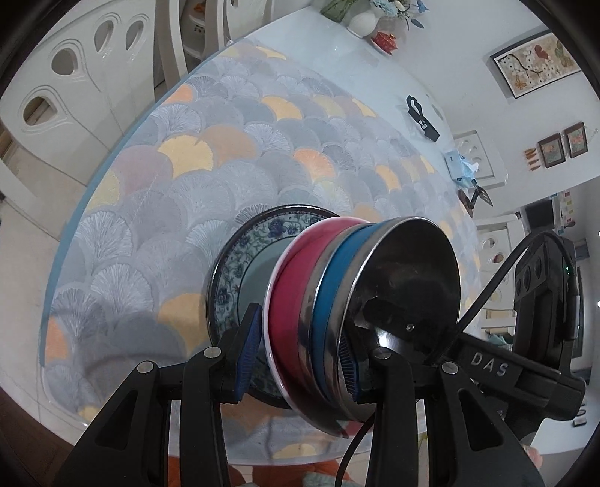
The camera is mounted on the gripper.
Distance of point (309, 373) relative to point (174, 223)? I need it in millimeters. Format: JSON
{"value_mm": 147}
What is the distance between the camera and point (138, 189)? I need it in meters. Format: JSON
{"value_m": 0.152}
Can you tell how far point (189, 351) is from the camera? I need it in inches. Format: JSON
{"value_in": 5.9}
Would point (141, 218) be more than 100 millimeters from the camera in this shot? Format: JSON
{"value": true}
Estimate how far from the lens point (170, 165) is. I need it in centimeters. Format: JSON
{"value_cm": 16.9}
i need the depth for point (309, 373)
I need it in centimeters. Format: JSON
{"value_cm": 9.8}
